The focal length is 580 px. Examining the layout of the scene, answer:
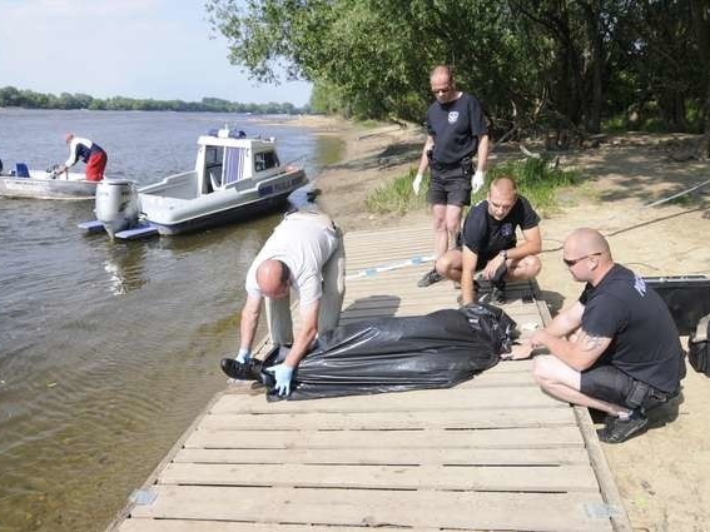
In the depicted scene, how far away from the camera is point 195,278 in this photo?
27.3 feet

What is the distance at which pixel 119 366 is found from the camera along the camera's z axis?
214 inches

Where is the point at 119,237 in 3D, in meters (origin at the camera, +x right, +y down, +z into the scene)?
(-4.19, -0.51, 10.36)

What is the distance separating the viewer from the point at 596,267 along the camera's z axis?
2.90 m

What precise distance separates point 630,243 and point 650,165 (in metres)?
5.44

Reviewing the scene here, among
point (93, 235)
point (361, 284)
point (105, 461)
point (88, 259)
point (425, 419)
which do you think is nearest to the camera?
point (425, 419)

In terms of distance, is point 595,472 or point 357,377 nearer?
point 595,472

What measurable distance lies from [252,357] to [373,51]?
10679 millimetres

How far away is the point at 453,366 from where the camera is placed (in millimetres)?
3505

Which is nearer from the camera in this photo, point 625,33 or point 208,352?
point 208,352

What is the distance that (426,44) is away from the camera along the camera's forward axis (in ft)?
40.3

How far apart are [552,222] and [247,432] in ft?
18.5

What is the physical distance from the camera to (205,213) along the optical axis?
10868 mm

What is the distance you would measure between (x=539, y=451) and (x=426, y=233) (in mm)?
4656

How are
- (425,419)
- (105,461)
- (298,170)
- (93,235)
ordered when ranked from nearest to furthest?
(425,419) → (105,461) → (93,235) → (298,170)

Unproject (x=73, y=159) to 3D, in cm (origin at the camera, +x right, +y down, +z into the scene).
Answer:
(-676, -255, 1394)

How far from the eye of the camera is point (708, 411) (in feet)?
10.9

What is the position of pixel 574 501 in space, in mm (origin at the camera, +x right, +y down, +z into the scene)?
(913, 981, 2451)

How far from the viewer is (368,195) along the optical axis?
11763mm

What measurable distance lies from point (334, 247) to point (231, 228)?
26.4 feet

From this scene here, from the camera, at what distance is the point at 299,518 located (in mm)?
2487

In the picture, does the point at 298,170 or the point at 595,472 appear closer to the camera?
the point at 595,472

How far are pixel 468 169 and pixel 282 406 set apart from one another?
2.68 metres
